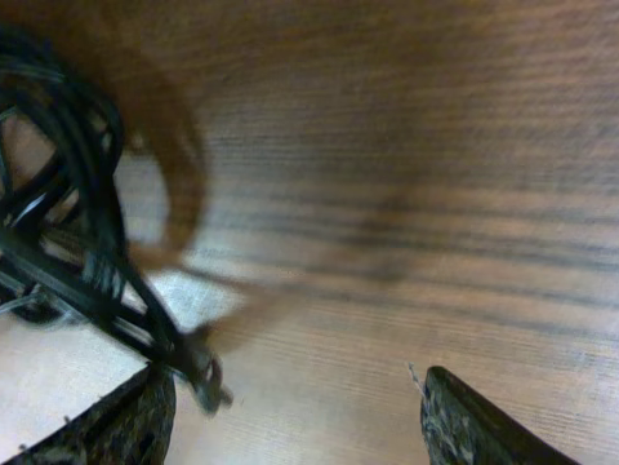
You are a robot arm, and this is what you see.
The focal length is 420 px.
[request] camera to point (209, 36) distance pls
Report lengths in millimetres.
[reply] It's 113 millimetres away.
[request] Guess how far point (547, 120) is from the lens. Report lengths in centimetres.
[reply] 8.9 centimetres or so.
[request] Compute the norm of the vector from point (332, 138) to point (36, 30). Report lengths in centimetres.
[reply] That's roughly 11.1 centimetres.
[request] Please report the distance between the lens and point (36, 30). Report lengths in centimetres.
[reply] Point (36, 30) sits about 13.8 centimetres away.
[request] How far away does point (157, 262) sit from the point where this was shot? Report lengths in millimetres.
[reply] Depth: 158 millimetres.
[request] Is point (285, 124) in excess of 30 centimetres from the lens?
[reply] No.
